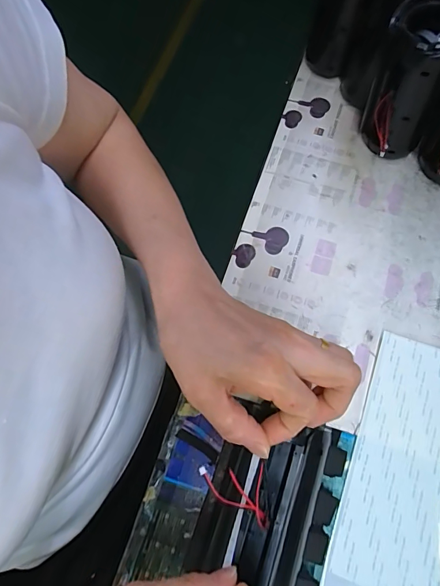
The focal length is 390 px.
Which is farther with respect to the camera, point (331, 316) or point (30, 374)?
point (331, 316)

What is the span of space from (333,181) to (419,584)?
1.174ft

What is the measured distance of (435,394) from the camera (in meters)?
0.319

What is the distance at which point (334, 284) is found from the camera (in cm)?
36.6

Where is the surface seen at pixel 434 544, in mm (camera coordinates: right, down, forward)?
(166, 193, 291)

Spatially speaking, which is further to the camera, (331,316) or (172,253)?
(331,316)

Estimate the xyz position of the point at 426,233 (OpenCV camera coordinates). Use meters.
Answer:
(0.210, -0.061, 0.372)

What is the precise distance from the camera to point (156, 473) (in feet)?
1.087

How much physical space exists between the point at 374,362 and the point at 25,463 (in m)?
0.272

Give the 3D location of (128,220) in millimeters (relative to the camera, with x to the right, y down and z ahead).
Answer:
(-67, -56, 297)

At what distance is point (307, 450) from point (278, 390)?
6.7 cm

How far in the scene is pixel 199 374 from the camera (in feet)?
0.822

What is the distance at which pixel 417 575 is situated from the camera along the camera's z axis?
0.947ft

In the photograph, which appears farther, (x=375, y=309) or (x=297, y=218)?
(x=297, y=218)

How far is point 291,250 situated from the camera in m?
0.380

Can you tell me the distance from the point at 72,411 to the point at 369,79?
0.440 m

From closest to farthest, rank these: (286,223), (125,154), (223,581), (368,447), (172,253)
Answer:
(223,581) < (172,253) < (368,447) < (125,154) < (286,223)

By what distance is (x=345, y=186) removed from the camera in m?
0.398

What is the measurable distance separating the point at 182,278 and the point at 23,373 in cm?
11.0

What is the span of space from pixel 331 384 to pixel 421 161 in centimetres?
28.3

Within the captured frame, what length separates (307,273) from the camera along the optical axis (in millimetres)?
371

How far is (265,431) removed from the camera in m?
0.261

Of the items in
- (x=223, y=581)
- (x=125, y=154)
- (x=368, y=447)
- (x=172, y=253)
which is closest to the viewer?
(x=223, y=581)
